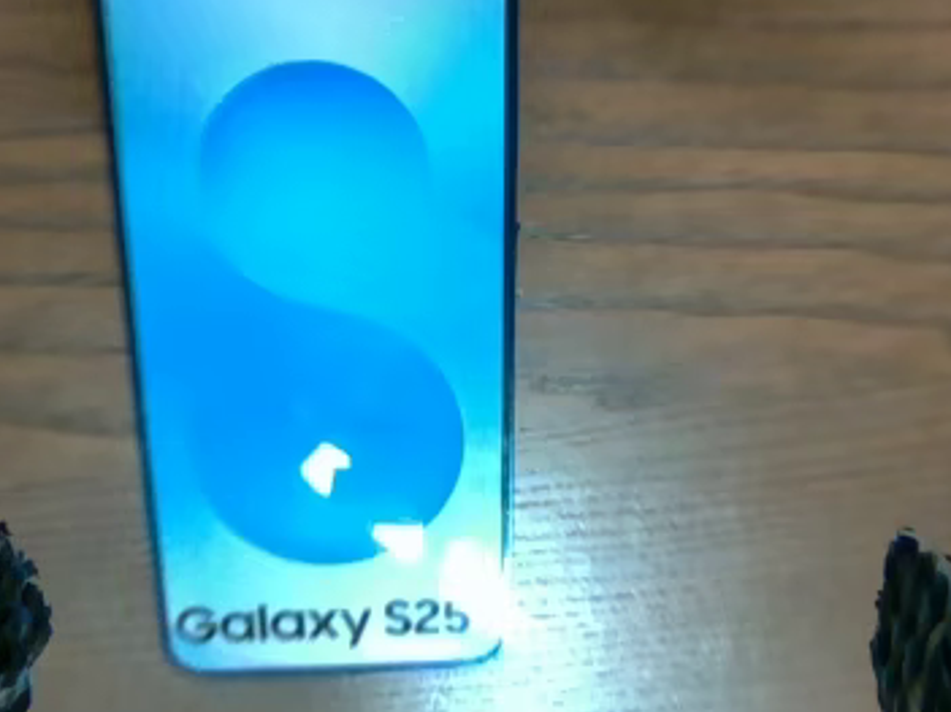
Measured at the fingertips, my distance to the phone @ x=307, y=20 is 4 inches.
